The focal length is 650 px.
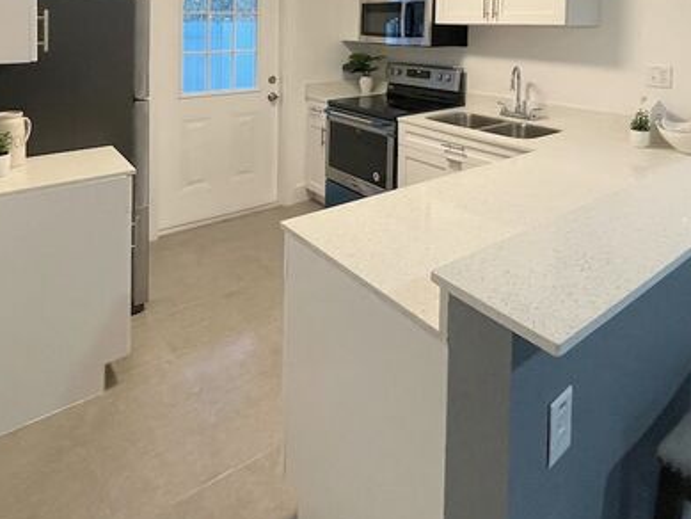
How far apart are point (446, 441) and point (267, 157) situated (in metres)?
4.32

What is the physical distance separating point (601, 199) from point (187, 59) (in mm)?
3843

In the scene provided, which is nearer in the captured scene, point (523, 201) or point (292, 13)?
point (523, 201)

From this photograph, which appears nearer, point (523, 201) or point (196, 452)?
point (523, 201)

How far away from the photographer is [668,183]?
1.61 m

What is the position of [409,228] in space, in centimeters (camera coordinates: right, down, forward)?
(17, -8, 169)

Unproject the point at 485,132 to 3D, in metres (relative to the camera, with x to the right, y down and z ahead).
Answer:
(0.78, -0.70, 3.50)

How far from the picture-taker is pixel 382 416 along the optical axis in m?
1.36

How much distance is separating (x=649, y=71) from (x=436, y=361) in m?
2.61

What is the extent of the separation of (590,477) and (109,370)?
2184mm

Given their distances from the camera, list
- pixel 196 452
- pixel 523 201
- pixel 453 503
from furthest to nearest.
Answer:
1. pixel 196 452
2. pixel 523 201
3. pixel 453 503

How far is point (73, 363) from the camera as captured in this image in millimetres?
2606

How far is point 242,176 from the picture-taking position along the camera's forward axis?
16.8 ft

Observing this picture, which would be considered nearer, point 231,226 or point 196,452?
point 196,452

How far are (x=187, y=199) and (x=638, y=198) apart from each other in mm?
3859

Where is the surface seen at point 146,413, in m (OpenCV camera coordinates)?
(-0.74, 0.58, 2.55)

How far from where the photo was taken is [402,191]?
6.70 feet

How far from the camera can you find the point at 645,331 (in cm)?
135

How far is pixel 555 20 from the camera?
3233 millimetres

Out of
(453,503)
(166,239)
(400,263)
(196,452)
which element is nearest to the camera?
(453,503)

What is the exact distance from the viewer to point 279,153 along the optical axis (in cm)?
523

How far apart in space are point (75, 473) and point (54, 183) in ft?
3.30

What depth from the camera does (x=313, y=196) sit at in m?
5.36
